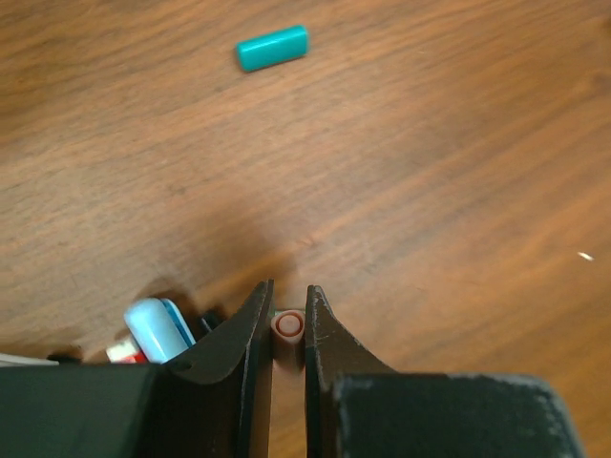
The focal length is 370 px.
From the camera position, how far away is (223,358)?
78mm

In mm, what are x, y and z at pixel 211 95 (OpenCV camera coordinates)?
(-44, -60, 163)

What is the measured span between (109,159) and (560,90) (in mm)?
229

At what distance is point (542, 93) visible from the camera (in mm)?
196

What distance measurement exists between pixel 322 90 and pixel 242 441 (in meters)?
0.148

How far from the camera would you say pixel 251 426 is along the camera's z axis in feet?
0.265

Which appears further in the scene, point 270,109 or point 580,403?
point 580,403

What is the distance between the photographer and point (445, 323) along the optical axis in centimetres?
19.7

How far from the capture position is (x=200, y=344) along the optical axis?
8.7 cm

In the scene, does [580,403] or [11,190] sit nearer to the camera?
[11,190]

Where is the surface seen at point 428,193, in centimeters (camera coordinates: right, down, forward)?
(5.9, -2.0, 18.8)

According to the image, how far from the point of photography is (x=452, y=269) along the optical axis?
195 mm

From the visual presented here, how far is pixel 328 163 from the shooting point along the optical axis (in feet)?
0.578

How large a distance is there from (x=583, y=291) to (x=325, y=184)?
0.547 feet

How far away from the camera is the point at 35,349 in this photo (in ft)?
0.519

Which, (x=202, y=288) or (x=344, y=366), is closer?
(x=344, y=366)

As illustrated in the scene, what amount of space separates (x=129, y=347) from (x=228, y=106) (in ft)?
0.369

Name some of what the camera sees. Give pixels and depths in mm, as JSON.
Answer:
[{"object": "stubby light-blue plastic cap", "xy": [158, 329], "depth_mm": 149}, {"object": "small salmon-pink plastic cap", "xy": [288, 327], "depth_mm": 121}, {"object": "short teal plastic cap", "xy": [273, 48], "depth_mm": 158}]
